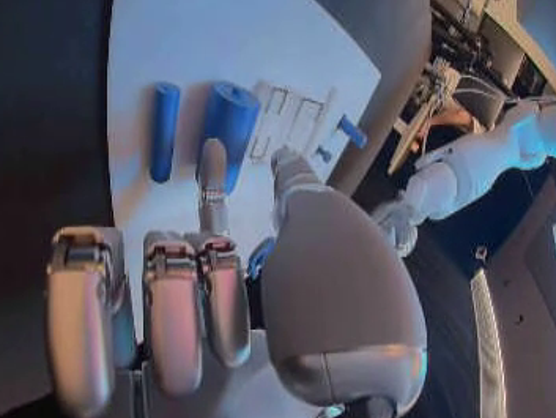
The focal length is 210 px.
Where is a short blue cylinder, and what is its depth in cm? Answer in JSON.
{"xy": [230, 109], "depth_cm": 11.8}
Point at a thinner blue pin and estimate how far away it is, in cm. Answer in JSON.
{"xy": [164, 93], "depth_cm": 9.8}
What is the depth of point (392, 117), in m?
0.518
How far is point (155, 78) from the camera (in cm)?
10.3
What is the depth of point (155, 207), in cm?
16.0
